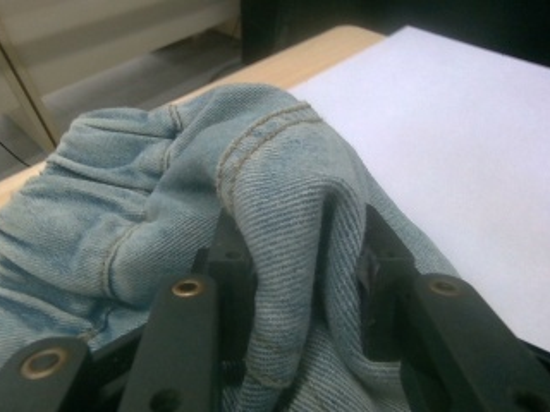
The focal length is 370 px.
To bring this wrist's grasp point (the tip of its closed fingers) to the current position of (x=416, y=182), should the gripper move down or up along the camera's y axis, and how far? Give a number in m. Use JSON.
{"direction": "up", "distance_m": 0.026}

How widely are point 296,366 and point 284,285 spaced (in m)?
0.019

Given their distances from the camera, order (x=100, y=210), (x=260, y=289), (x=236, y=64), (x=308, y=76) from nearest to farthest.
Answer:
(x=260, y=289)
(x=100, y=210)
(x=308, y=76)
(x=236, y=64)

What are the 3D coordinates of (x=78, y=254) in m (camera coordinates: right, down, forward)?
(-0.064, 0.016, 0.118)

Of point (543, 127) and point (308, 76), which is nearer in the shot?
point (543, 127)

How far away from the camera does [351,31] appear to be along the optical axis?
54.3cm

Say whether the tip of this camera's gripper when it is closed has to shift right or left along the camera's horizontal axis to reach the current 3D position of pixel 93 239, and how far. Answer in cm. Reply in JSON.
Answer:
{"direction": "left", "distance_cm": 6.5}

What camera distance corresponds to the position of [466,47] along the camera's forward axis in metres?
0.456

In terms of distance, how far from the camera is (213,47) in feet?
6.304

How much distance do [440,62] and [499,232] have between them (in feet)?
0.819

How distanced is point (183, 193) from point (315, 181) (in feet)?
0.164

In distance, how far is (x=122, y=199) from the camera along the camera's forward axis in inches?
5.25

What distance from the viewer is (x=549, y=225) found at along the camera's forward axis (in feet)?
0.872

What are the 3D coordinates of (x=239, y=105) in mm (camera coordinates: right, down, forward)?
(-12, -33, 122)

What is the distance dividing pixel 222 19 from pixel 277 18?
39.3 cm

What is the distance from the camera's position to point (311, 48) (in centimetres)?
50.6

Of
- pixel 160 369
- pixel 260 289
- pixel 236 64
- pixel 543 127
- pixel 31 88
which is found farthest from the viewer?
pixel 236 64

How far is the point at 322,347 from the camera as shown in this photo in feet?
0.273

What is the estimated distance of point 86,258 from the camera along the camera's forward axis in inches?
4.59

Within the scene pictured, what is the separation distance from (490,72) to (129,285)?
44.2cm

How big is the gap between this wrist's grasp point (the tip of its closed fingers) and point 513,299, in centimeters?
18.4

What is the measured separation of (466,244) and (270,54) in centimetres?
134.5

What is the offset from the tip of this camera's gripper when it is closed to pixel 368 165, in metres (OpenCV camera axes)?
(0.072, -0.041, 0.198)

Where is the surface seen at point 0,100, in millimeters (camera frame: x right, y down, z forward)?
(-868, -335, 1136)

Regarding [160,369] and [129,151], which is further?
[129,151]

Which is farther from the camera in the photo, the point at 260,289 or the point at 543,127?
the point at 543,127

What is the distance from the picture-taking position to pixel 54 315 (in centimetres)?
12.1
